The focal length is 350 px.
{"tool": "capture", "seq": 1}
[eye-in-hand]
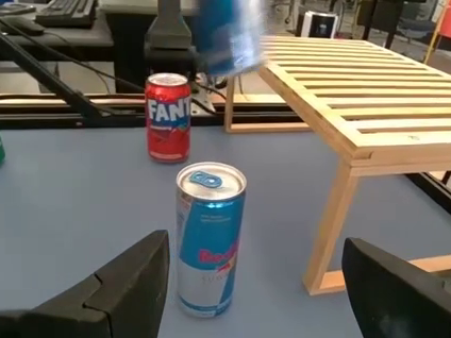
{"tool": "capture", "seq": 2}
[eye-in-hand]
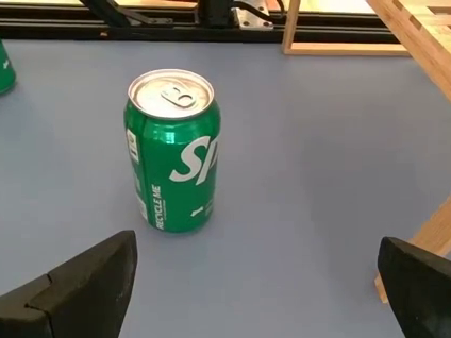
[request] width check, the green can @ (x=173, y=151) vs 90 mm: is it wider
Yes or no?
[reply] no
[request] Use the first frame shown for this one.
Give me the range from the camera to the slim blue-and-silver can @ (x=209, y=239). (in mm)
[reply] 257
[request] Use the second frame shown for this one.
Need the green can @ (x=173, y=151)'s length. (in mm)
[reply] 127
